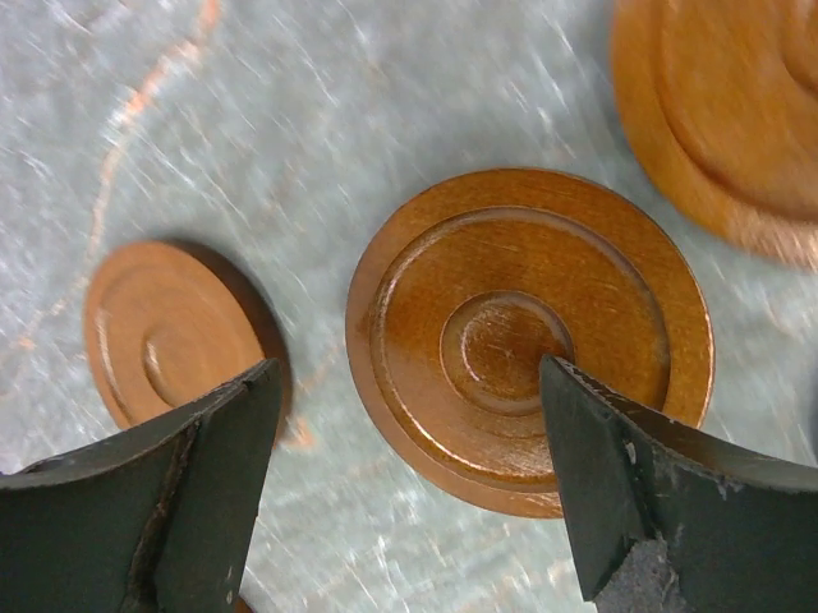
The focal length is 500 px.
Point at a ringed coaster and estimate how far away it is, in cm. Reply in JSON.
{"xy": [501, 268], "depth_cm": 14.6}
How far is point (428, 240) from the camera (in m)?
0.151
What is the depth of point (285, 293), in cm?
19.0
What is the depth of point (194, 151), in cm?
19.0
